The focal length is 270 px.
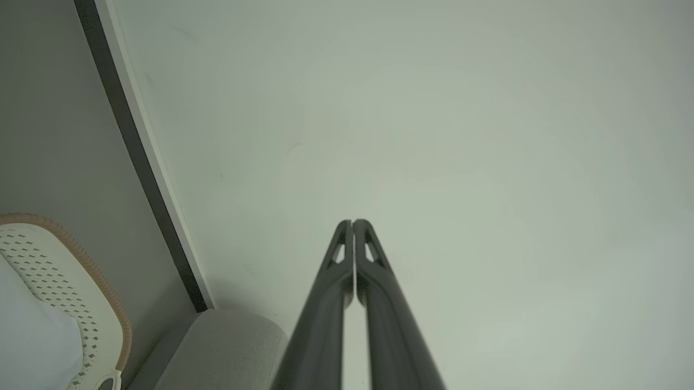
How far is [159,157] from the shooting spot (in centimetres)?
59.0

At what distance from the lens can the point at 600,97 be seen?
0.493m

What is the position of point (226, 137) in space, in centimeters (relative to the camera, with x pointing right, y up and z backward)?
(-25.9, 14.8, -56.7)

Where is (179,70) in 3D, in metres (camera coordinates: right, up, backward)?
(-0.324, 0.265, -0.501)

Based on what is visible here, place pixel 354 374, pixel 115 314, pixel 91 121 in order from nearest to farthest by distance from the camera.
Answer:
pixel 115 314, pixel 91 121, pixel 354 374

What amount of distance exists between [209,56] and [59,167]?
0.327 meters

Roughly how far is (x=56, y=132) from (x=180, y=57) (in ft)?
0.824

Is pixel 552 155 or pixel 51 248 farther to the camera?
pixel 552 155

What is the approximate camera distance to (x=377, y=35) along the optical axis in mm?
463

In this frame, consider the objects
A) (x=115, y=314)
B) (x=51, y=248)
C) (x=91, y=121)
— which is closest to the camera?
(x=51, y=248)

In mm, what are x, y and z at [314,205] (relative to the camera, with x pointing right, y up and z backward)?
(-79, 3, -645)

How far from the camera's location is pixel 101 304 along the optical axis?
388 mm

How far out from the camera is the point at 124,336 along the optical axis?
0.410 meters

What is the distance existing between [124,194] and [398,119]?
62.1cm

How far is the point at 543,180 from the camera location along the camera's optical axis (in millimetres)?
586

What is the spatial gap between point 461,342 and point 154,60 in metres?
1.136

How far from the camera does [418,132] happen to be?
54.8 cm

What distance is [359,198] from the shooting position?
2.066 ft

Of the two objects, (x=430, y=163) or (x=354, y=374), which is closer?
(x=430, y=163)

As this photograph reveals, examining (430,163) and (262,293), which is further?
(262,293)

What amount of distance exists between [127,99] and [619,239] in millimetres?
1190

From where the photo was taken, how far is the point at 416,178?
1.964 ft

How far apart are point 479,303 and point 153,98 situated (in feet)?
3.227
